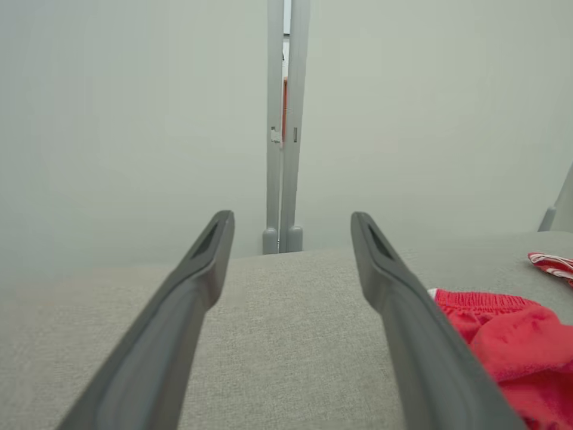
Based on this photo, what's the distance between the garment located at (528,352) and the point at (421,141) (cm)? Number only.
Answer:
67.6
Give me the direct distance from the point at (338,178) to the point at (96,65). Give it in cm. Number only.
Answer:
57.4
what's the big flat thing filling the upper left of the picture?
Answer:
It's a pale, frosted-looking panel.
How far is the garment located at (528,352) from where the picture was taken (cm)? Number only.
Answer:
18.0
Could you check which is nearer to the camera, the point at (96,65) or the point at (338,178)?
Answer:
point at (96,65)
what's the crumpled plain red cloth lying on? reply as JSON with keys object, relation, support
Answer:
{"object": "crumpled red cloth", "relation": "on", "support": "grey fabric-covered surface"}
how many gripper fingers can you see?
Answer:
two fingers
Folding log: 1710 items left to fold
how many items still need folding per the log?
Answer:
There are 1710 items left to fold.
